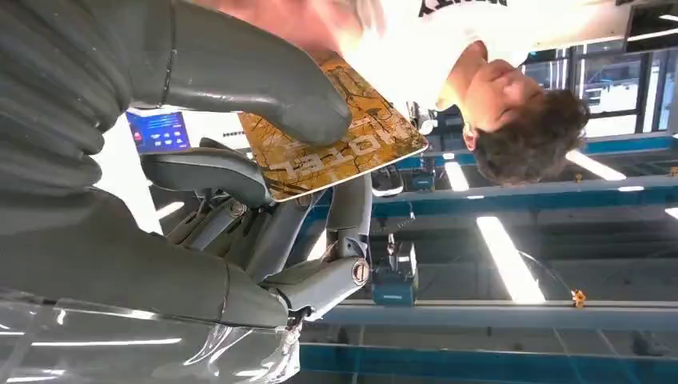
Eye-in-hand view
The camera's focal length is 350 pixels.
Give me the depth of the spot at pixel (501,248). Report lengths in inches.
approximately 116.9 inches
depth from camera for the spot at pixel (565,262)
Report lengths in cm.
approximately 299.5 centimeters
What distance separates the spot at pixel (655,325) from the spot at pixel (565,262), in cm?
approximately 119.4 centimeters
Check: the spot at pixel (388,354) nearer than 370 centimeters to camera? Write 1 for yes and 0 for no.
1
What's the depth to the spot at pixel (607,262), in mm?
approximately 2848 millimeters
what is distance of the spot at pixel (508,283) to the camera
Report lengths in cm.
approximately 246.0 centimeters
